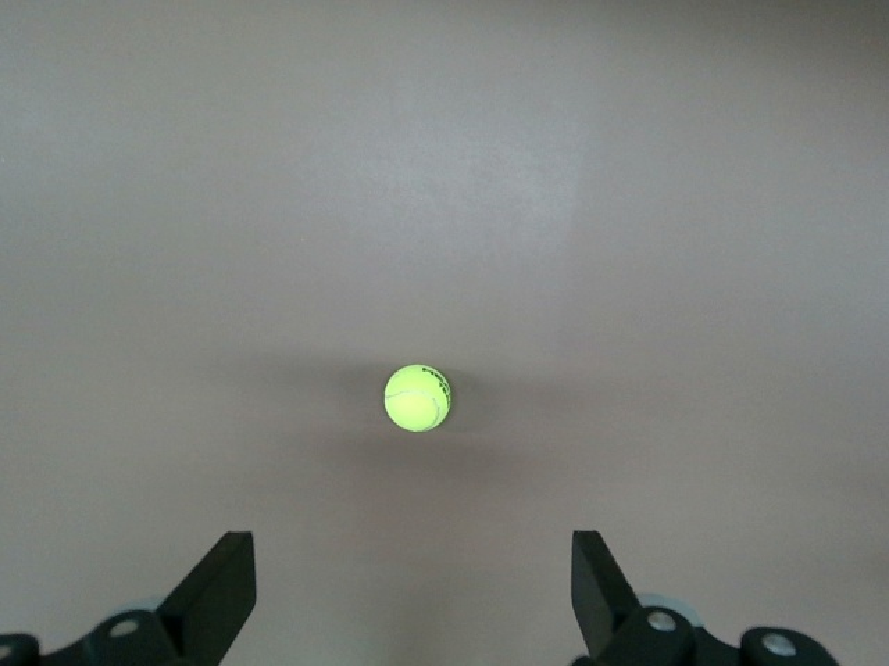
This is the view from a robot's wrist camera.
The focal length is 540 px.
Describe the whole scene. A single bright yellow-green tennis ball with dark printing rests on a smooth, plain grey surface, with soft shadows around it. Two black gripper fingers with visible screw heads reach in from the bottom left and bottom right corners. Nothing is held between them.
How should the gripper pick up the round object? Close gently around its sides.
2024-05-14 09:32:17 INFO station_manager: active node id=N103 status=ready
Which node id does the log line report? The log line reports node id N103.
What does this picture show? A yellow-green tennis ball sits on a plain grey surface, with two black gripper fingers at the bottom edge of the view.
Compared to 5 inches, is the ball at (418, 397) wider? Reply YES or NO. NO
